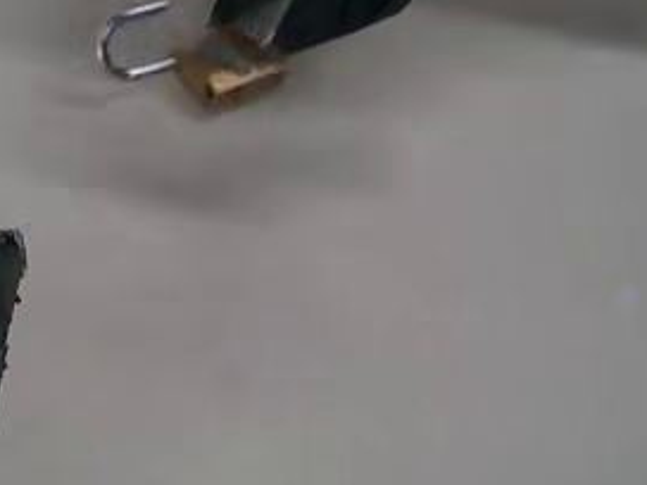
For this image, determine the depth of the spot at pixel (243, 243). (in inches) Format: JSON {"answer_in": 8.5}
What's the z-distance of the brass padlock from the camera? (in inches) Format: JSON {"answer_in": 9.6}
